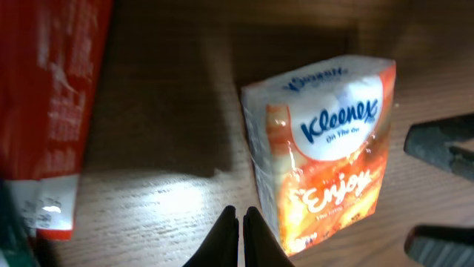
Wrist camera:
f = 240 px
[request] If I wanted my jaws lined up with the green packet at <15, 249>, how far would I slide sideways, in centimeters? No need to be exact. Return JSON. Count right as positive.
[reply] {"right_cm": -7}
